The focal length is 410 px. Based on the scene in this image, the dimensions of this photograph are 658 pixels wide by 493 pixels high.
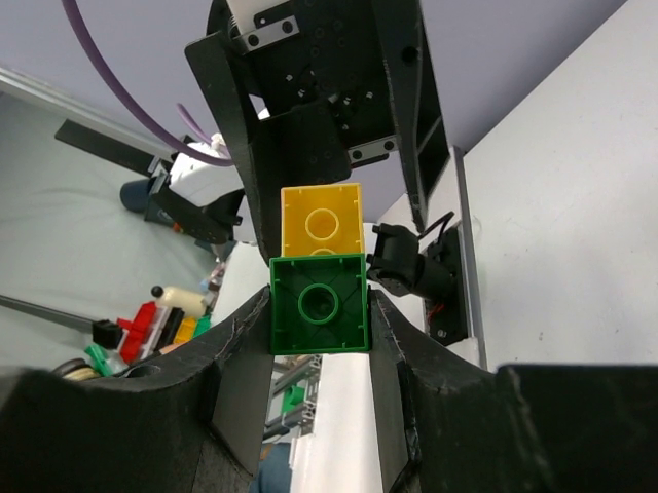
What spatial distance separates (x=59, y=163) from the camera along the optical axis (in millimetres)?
2652

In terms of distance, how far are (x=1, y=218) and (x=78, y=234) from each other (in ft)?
1.381

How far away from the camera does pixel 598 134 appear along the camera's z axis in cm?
48.1

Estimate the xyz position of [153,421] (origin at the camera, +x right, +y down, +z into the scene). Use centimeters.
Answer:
(-2.4, 2.3, 5.2)

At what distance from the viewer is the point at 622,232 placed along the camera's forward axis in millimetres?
406

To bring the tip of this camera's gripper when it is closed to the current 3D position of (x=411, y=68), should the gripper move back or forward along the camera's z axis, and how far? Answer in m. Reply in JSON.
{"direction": "forward", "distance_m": 0.032}

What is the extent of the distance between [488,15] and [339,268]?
610 mm

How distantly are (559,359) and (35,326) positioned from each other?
2.843 meters

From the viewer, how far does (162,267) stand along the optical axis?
8.972 feet

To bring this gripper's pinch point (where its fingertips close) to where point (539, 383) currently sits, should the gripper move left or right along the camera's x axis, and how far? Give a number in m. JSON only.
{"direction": "right", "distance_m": 0.022}

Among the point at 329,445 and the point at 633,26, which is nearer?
the point at 633,26

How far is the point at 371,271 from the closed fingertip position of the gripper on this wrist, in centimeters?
42.7

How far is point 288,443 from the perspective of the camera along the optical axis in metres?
1.080

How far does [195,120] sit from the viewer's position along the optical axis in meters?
0.750

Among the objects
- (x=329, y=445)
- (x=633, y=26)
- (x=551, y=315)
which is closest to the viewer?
(x=551, y=315)

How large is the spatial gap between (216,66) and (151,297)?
275.9 cm

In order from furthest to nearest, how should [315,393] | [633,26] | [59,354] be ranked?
[59,354] > [315,393] > [633,26]

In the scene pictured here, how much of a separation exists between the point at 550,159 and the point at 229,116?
48.1 cm

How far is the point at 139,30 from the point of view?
625mm

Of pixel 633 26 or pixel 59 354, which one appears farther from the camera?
pixel 59 354

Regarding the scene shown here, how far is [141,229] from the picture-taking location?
2746 mm

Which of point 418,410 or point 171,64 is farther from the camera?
point 171,64

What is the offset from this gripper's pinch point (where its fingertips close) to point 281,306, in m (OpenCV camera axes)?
(-0.014, 0.003, -0.010)

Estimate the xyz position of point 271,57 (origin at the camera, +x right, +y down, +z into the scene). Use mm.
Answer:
(-36, -103, 221)

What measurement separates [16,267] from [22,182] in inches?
21.91

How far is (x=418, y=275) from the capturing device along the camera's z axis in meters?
0.588

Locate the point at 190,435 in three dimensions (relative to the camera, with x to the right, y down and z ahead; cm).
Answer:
(-2.3, 3.1, 6.4)
